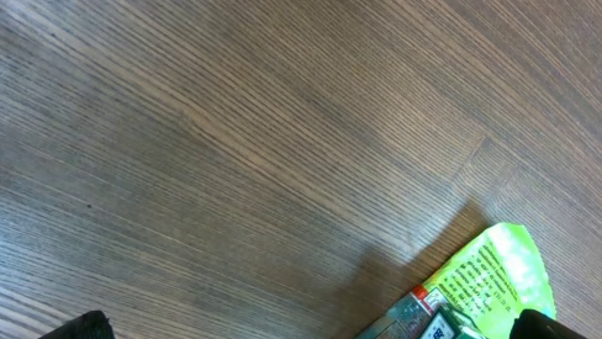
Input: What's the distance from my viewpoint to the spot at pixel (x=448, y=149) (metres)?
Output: approx. 0.254 metres
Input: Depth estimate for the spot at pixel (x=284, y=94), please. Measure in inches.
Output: approx. 8.7 inches
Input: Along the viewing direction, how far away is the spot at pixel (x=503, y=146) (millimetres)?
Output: approx. 264 millimetres
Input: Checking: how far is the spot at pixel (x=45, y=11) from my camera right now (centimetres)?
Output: approx. 18.8 centimetres
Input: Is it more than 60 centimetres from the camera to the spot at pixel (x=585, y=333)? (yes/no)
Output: no
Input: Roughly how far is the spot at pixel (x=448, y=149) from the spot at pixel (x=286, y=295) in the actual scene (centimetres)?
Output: approx. 13.9 centimetres
